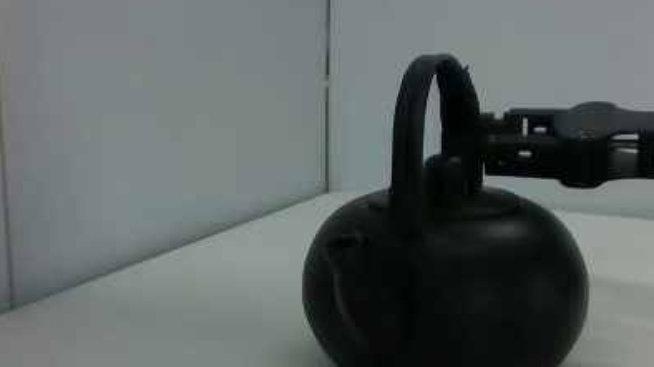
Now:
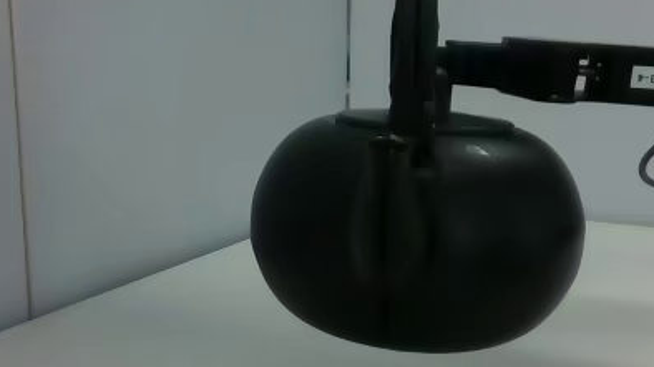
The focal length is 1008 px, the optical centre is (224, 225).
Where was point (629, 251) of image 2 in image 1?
[602, 240]
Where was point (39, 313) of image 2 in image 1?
[22, 301]
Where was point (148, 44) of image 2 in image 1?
[129, 36]
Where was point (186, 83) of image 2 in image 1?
[167, 75]
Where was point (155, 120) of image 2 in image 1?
[136, 111]
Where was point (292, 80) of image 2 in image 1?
[273, 72]
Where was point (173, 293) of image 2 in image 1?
[155, 282]
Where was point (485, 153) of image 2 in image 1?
moved
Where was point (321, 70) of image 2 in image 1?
[301, 62]
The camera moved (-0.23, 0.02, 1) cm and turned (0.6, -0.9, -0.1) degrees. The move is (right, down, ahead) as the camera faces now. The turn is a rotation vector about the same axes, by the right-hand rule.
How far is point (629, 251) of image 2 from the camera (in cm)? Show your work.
In image 1: (602, 240)
Lens distortion: small
Without the rotation = (602, 240) rotated by (-0.6, 0.9, 0.1) degrees = (620, 251)
Shift in x = 620 - 629 = -9 px, too small to triangulate
Depth by eye ≈ 74.7 cm
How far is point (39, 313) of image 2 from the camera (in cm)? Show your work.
In image 1: (22, 301)
Lens distortion: small
Without the rotation = (22, 301) rotated by (-0.6, 0.9, 0.1) degrees = (38, 311)
Shift in y = 311 - 313 = -2 px, too small to triangulate
Depth by eye ≈ 63.6 cm
